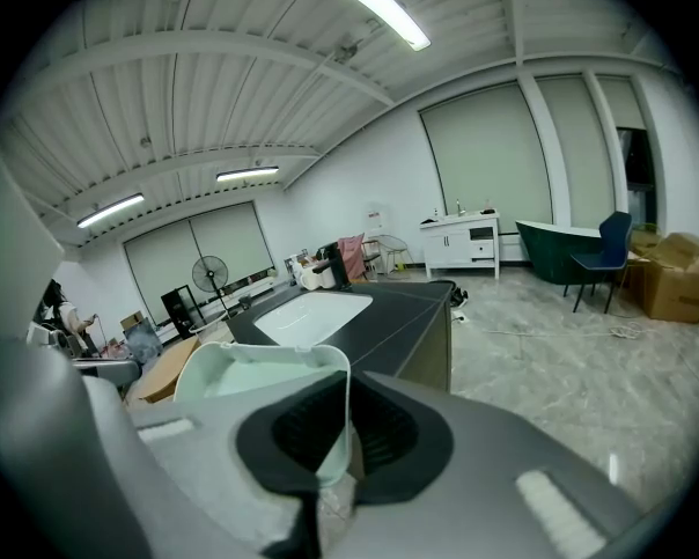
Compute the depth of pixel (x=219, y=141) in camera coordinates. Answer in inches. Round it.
74 in
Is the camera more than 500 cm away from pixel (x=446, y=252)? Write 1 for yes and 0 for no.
0
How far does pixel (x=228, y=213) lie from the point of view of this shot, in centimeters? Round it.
387 cm
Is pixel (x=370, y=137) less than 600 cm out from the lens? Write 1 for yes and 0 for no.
1
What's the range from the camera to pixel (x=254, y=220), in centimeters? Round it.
436 cm
